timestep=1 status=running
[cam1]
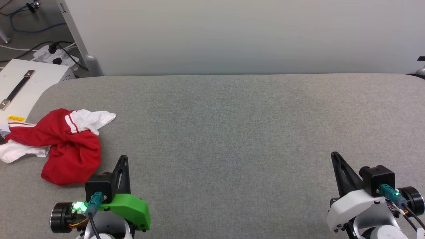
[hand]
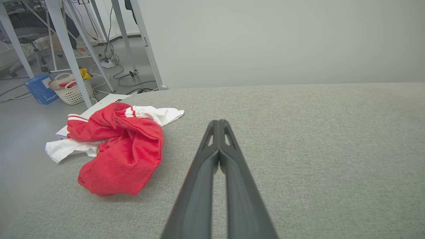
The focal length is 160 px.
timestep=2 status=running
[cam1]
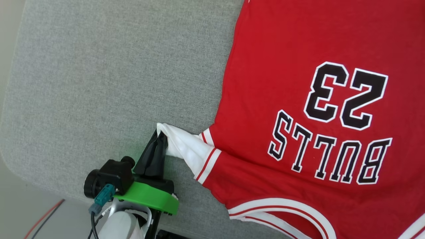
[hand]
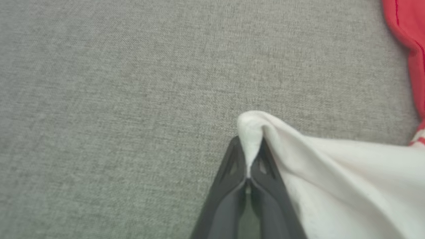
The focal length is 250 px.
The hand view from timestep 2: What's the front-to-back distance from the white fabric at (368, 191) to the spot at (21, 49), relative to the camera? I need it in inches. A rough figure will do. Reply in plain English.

I'd say 2 in.

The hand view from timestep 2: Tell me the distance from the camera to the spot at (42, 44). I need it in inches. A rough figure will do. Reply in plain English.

The depth is 6 in.

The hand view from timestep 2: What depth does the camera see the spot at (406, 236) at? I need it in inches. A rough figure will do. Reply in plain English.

Estimated at 3 in.

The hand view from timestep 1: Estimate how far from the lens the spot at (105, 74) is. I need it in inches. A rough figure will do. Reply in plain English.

Maybe 48 in.

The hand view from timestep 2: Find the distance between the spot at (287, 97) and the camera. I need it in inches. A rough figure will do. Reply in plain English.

Roughly 5 in from the viewpoint.

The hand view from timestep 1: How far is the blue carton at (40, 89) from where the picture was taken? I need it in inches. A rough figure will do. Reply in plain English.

Depth: 46 in.

